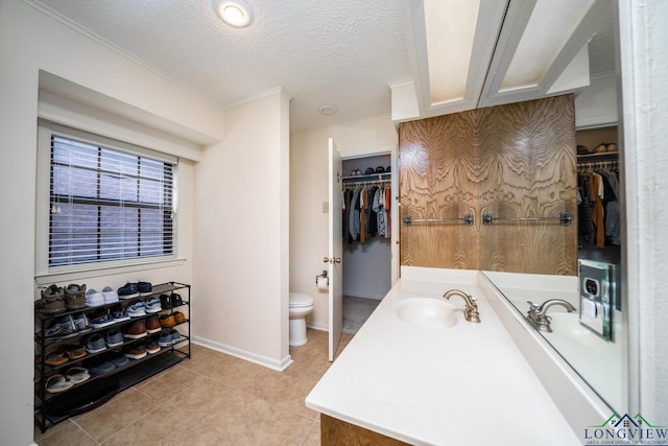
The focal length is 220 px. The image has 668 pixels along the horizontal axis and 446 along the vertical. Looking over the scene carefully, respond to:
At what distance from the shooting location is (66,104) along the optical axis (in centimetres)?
145

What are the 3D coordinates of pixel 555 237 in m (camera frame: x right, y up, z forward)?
(0.81, -0.05, 0.82)

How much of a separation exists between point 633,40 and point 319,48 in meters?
1.53

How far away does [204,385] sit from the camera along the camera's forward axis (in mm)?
1611

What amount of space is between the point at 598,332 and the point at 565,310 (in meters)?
0.21

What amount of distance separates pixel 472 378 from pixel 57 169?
2558 mm

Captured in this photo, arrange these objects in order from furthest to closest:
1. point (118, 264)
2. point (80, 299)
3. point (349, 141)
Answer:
1. point (349, 141)
2. point (118, 264)
3. point (80, 299)

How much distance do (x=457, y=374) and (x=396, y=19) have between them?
1.67 metres

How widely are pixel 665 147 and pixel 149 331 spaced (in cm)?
257

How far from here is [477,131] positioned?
61.8 inches

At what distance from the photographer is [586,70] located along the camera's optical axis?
54 centimetres

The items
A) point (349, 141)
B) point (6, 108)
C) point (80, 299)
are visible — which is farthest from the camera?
point (349, 141)

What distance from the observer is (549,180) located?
0.91 metres

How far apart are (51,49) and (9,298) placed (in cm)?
131

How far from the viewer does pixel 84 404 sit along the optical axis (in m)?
1.38

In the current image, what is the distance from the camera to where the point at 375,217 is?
3201 millimetres

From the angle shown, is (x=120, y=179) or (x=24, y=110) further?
(x=120, y=179)

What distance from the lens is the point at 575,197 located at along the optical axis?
2.17ft

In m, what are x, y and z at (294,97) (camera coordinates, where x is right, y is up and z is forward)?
(-0.35, 1.11, 1.97)

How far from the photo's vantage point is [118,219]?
1.83 m

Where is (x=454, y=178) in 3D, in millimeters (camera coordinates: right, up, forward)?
(883, 329, 1632)

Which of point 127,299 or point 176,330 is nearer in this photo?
point 127,299

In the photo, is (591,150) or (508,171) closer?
(591,150)
